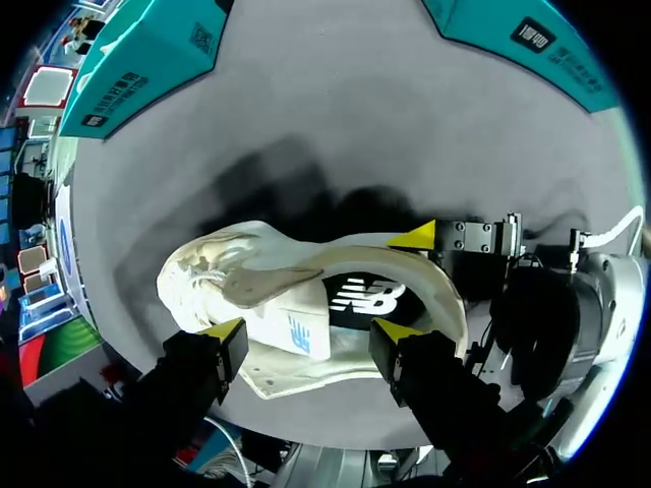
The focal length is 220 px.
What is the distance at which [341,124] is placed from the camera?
0.176 meters

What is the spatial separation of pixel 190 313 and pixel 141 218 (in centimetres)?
21.0

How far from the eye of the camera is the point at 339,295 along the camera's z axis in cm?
16.4

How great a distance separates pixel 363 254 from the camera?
116mm

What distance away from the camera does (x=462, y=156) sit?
15.6 centimetres

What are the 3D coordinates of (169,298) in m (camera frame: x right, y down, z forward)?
(-0.148, 0.055, 0.172)

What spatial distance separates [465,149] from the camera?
0.506ft

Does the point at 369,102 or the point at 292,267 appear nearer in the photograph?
the point at 292,267

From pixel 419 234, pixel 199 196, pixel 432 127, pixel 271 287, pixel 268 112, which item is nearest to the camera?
pixel 271 287

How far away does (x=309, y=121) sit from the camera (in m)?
0.181

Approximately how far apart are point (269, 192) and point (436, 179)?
15.8 cm

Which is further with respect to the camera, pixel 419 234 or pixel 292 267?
pixel 419 234

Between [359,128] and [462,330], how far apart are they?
17.6 centimetres

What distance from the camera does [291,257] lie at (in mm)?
126

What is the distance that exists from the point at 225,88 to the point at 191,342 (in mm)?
260

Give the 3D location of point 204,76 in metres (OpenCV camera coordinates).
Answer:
(-0.149, -0.220, 0.190)

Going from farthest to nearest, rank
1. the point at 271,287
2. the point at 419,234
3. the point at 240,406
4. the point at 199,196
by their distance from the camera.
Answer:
the point at 240,406 → the point at 199,196 → the point at 419,234 → the point at 271,287

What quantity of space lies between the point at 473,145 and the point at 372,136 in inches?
4.03

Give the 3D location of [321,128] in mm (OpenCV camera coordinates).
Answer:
(3, -106, 180)

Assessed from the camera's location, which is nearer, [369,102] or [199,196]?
[369,102]

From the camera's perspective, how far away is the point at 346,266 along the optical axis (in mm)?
111

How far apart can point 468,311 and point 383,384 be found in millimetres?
133

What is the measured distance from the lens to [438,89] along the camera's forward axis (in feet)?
0.482
